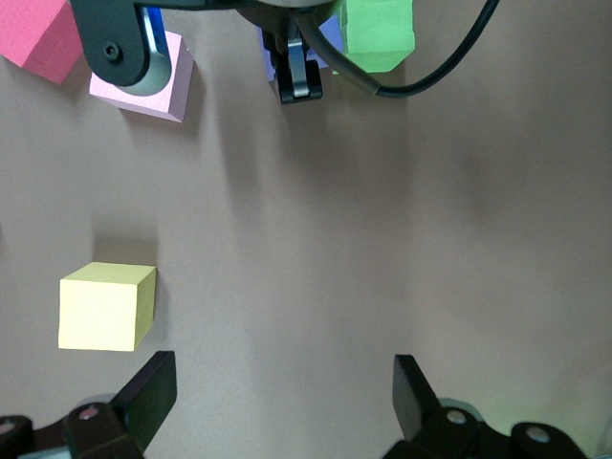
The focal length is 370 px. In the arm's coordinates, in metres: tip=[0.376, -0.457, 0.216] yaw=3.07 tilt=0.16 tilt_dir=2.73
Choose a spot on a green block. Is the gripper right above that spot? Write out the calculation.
Green block: at (378, 32)
Going straight down, the gripper lands at: (266, 264)
Offset right in the image: about 0.099 m
Offset up in the image: about 0.207 m
Image right, in the arm's axes = (cos(yaw), sin(yaw)) = (cos(3.07), sin(3.07)) = (-0.997, 0.072)
Image up, in the arm's axes = (-sin(yaw), cos(yaw)) = (-0.072, -0.997)
Move = offset right * image right + offset up * image up = 0.099 * (-0.997, 0.072) + 0.207 * (-0.072, -0.997) = (-0.114, -0.199) m
New position = tip + move = (0.376, -0.457) + (-0.114, -0.199) = (0.262, -0.656) m
Length of the move = sqrt((-0.114)^2 + (-0.199)^2) = 0.229 m
Lined up (within 0.02 m)? 0.229 >= 0.02, so no
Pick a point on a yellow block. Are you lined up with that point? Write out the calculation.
Yellow block: at (106, 306)
Going straight down, the gripper lands at: (266, 264)
Offset right in the image: about -0.135 m
Offset up in the image: about -0.015 m
Image right, in the arm's axes = (cos(yaw), sin(yaw)) = (cos(3.07), sin(3.07)) = (-0.997, 0.072)
Image up, in the arm's axes = (-sin(yaw), cos(yaw)) = (-0.072, -0.997)
Move = offset right * image right + offset up * image up = -0.135 * (-0.997, 0.072) + (-0.015) * (-0.072, -0.997) = (0.136, 0.005) m
New position = tip + move = (0.376, -0.457) + (0.136, 0.005) = (0.512, -0.452) m
Length of the move = sqrt(0.136^2 + 0.005^2) = 0.136 m
Lined up (within 0.02 m)? 0.136 >= 0.02, so no
